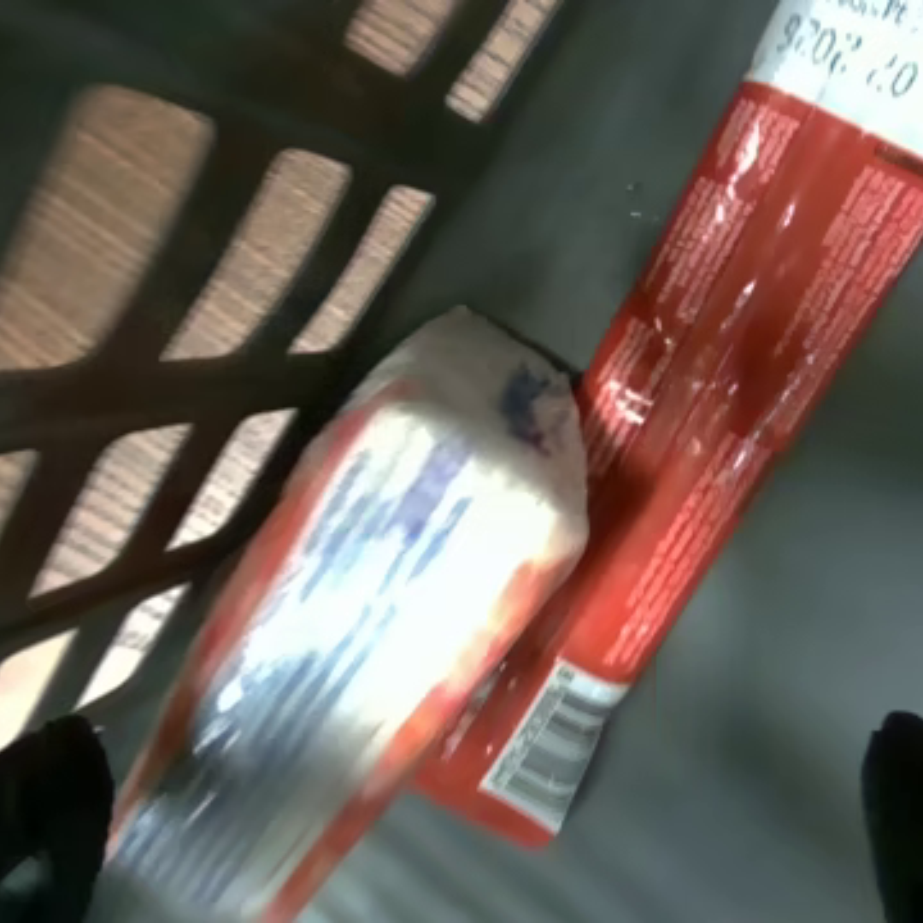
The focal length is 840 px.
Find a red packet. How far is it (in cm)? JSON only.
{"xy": [770, 334], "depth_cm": 10.9}
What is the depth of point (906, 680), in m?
0.125
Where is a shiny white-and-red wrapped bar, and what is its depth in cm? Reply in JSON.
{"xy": [373, 616], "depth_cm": 8.9}
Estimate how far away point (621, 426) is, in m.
0.115
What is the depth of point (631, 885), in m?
0.146
